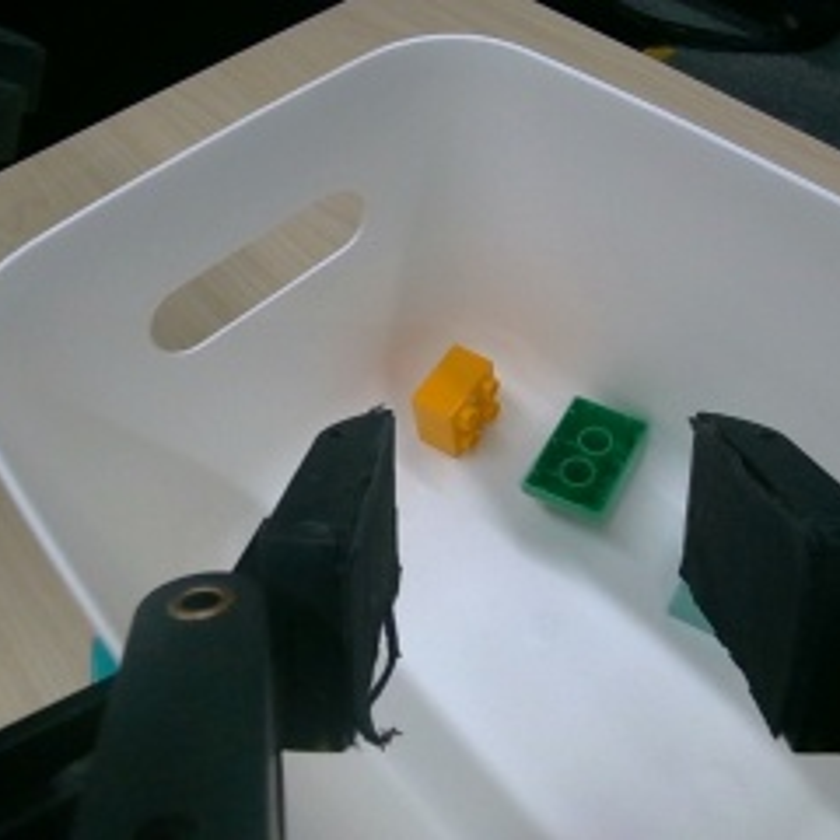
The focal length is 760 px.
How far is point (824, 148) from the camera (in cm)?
42.4
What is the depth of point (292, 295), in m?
0.262
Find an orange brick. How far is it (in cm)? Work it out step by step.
Position in the image: (463, 400)
Endpoints: (428, 445), (486, 358)
Apparent span = sqrt((486 - 428)^2 + (445 - 358)^2) = 105 px
Real span: about 4.3 cm
Depth = focal length * real span / apparent span = 760 * 4.3 / 105 = 31.1 cm
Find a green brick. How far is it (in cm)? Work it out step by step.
Position in the image: (586, 456)
Endpoints: (551, 439), (623, 475)
Apparent span = sqrt((623 - 551)^2 + (475 - 439)^2) = 80 px
Real span: about 3.0 cm
Depth = focal length * real span / apparent span = 760 * 3.0 / 80 = 28.5 cm
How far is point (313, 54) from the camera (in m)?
0.498
